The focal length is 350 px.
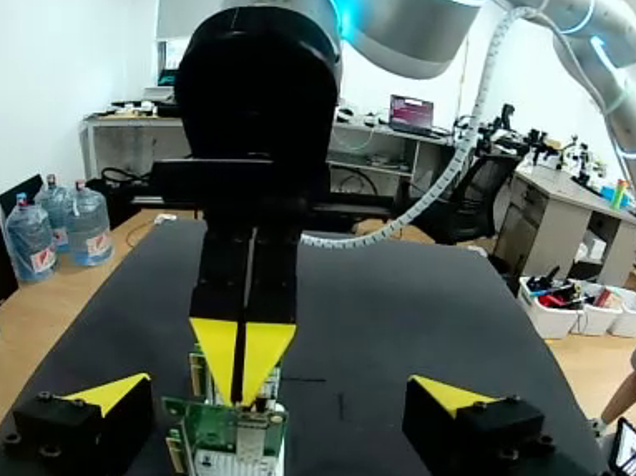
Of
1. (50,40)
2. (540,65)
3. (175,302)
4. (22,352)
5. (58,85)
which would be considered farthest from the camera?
(540,65)

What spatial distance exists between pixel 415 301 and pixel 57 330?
1.53 meters

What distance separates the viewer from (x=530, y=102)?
2609 millimetres

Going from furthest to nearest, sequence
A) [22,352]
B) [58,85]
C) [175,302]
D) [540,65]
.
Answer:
1. [540,65]
2. [58,85]
3. [22,352]
4. [175,302]

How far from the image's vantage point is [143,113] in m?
2.35

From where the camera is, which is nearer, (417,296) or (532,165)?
(417,296)

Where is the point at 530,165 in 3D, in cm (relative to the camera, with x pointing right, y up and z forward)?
(135.6, 46.8, 188.9)

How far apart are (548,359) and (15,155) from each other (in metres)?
2.65

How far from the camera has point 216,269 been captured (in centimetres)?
15.3

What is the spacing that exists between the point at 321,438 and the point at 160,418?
158 mm

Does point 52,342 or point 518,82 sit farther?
point 518,82

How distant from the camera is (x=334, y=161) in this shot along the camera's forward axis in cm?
262.7

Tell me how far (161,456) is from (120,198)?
239.5 centimetres

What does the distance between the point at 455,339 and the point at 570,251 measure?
5.986ft

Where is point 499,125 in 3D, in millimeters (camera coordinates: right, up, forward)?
(1219, 751, 2023)

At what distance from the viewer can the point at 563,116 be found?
8.482ft

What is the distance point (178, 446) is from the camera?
163 millimetres

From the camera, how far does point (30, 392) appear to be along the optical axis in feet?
0.83

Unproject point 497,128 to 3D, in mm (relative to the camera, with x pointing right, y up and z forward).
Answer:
(1147, 692, 1932)

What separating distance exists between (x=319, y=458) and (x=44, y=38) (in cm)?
270.3

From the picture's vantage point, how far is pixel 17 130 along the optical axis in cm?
154.0

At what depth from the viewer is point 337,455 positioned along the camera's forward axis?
0.913ft

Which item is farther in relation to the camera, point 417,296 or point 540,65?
point 540,65
